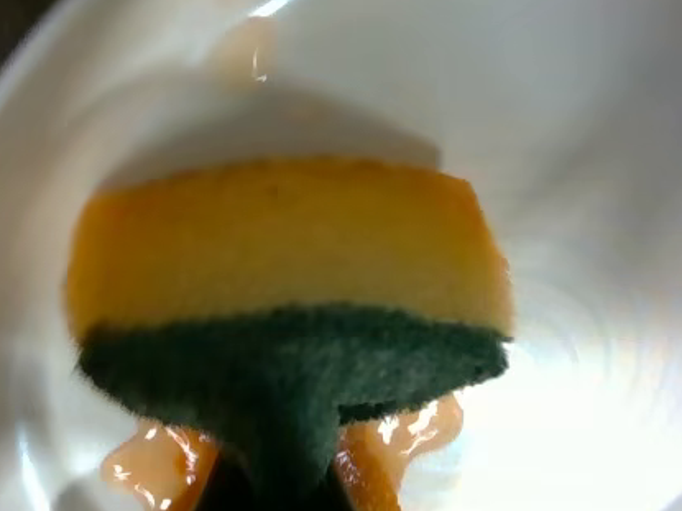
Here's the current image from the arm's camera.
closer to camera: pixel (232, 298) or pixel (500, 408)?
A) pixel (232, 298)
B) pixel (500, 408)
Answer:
A
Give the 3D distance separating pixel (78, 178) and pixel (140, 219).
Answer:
0.01 m
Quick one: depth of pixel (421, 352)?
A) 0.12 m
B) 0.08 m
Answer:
B
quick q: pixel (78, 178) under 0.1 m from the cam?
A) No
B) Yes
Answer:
B
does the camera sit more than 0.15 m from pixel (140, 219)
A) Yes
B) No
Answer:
B
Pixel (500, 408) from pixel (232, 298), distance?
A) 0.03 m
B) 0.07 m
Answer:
B
